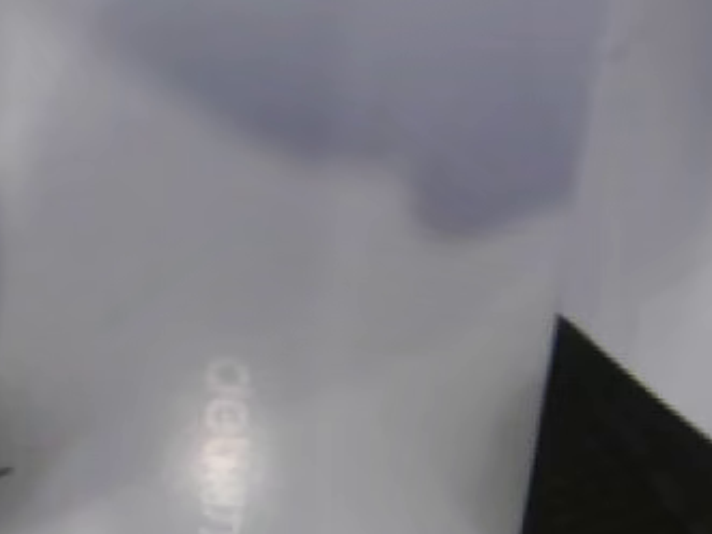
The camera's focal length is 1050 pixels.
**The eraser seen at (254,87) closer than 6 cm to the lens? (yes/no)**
No.

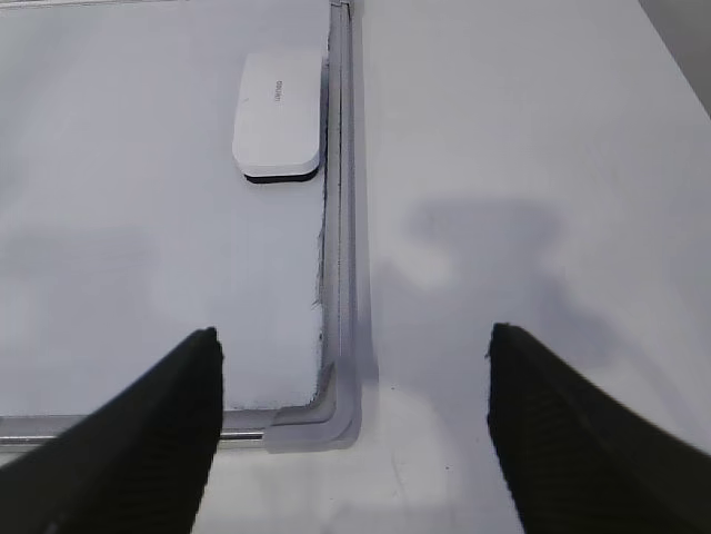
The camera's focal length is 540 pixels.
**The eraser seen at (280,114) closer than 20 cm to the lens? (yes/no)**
No.

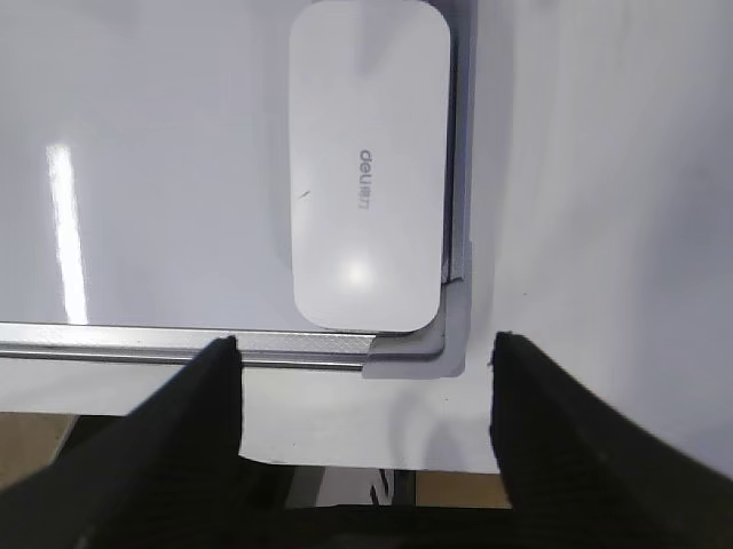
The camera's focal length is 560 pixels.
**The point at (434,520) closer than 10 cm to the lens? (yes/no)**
No.

